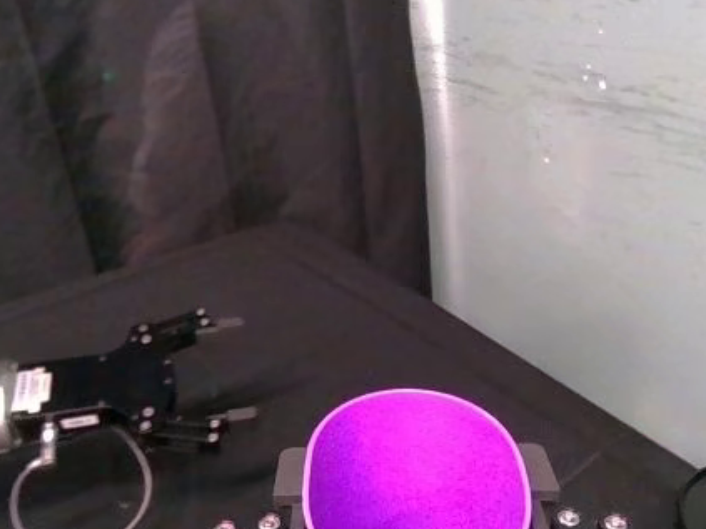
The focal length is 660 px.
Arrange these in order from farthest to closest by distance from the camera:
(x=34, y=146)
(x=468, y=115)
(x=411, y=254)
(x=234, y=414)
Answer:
(x=411, y=254)
(x=468, y=115)
(x=34, y=146)
(x=234, y=414)

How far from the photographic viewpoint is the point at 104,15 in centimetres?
75.6

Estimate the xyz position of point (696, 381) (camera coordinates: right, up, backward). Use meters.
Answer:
(0.410, -0.139, -0.773)

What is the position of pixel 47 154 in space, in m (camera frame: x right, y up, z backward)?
(-0.358, 0.129, -0.773)

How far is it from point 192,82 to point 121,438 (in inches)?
18.14

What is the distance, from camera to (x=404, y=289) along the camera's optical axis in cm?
74.0

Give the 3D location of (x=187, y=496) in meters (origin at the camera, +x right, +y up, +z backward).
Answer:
(-0.123, -0.174, -0.493)

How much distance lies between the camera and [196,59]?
0.81 meters

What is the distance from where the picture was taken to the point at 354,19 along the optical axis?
2.891ft

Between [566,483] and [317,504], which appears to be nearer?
[317,504]

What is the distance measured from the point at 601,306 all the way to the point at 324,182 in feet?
1.38

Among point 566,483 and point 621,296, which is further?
point 621,296

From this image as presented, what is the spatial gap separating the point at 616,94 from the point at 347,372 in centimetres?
44.9

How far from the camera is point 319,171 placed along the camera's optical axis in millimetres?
945

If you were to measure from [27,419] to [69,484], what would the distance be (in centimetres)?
12.6

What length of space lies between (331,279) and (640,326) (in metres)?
0.40

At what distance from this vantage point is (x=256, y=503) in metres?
0.48

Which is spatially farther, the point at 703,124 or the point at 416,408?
the point at 703,124

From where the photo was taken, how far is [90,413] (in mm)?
419

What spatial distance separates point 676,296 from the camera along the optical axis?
2.487 feet

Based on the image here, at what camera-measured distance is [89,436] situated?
1.844ft

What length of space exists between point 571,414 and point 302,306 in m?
0.32

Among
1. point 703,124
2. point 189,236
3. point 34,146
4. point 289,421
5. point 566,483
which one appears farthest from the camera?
point 189,236
